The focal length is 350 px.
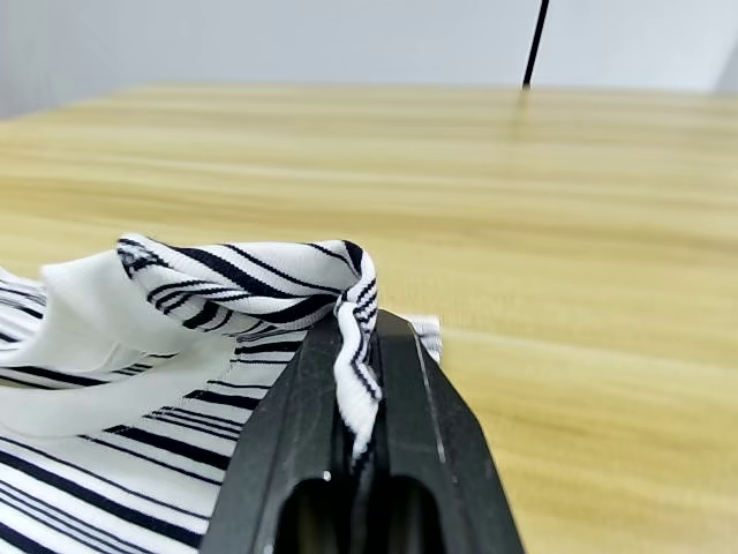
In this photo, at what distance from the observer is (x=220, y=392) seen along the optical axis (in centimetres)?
11.5

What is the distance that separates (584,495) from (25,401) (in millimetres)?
198

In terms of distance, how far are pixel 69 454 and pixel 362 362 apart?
0.380 ft

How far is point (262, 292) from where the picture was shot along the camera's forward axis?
0.091 meters

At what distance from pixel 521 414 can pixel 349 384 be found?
107 mm

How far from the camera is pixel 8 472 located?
0.110 meters

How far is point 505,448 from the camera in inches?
5.15

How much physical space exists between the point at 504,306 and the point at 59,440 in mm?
198

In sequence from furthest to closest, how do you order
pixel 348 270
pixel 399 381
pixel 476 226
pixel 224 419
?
pixel 476 226 → pixel 224 419 → pixel 348 270 → pixel 399 381

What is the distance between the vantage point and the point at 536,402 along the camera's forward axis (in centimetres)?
14.5

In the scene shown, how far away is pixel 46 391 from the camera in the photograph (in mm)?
125

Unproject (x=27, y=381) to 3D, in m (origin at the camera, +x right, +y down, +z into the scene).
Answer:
(-0.127, 0.032, 0.129)

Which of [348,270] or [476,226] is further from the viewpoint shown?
[476,226]

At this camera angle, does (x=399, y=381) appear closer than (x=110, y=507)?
Yes

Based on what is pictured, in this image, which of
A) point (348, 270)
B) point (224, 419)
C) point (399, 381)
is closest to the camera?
point (399, 381)

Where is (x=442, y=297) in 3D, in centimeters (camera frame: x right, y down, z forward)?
(4.2, 0.0, 19.9)

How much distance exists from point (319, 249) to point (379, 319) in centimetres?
2.3

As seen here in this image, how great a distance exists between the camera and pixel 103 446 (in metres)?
0.116

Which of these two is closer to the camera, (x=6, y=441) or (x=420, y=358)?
(x=420, y=358)

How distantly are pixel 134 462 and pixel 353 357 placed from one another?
0.310ft

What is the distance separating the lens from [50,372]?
0.423 ft

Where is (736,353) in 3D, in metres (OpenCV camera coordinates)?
(0.172, 0.027, 0.161)

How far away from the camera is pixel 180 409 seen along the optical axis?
116 millimetres
